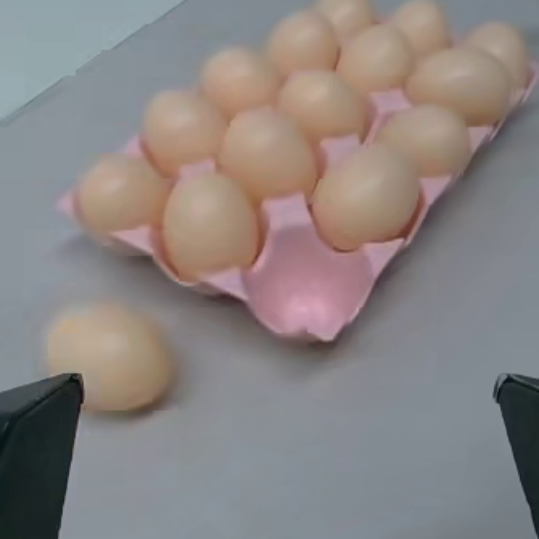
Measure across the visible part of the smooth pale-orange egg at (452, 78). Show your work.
Actual size ~ 4.6 cm
Edge pixels: (418, 64), (509, 101)
Size in the image = sqrt((509 - 418)**2 + (101 - 64)**2) = 98 px
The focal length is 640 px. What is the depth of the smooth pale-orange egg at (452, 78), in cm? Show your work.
Distance = focal length * actual size / size in the image = 640 * 4.6 / 98 = 30.0 cm
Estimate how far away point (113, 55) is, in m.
0.42
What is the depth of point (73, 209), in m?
0.26
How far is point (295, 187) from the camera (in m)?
0.26
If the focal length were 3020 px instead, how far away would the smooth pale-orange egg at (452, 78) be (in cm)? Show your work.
Distance = focal length * actual size / size in the image = 3020 * 4.6 / 98 = 141.8 cm
